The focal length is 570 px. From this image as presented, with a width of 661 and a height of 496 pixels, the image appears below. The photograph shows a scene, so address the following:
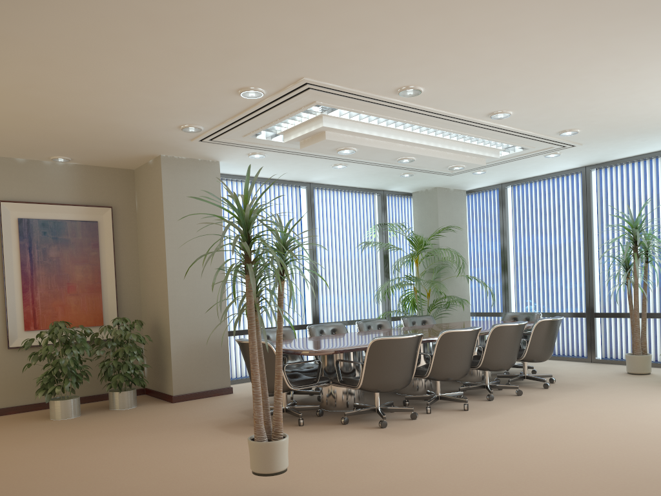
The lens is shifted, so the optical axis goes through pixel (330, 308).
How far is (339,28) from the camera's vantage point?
3798mm

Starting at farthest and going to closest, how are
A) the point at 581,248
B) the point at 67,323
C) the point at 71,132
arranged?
the point at 581,248 > the point at 67,323 > the point at 71,132

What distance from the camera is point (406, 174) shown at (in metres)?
8.70

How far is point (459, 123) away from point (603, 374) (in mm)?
4016

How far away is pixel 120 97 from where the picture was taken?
16.1 ft

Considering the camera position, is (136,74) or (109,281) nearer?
(136,74)

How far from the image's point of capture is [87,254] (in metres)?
7.25

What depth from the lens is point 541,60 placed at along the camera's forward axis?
450cm

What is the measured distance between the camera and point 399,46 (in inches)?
162

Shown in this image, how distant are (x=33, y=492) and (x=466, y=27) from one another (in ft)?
14.2

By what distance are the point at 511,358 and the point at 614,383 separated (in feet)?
5.42

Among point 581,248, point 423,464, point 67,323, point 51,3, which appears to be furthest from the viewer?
point 581,248

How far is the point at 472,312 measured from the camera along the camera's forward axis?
10.7 metres

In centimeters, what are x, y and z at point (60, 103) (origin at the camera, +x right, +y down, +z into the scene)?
(-237, -180, 499)

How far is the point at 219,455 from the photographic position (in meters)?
4.62

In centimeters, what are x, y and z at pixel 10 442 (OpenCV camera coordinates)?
(-303, 126, 539)

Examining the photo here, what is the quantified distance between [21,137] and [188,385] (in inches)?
131

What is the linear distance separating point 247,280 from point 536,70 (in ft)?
10.3

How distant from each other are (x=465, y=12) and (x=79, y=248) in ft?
18.0

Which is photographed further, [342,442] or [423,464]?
[342,442]

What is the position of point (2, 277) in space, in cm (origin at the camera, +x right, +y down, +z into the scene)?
(-386, -37, 671)

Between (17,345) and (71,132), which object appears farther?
(17,345)

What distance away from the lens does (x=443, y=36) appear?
399 cm
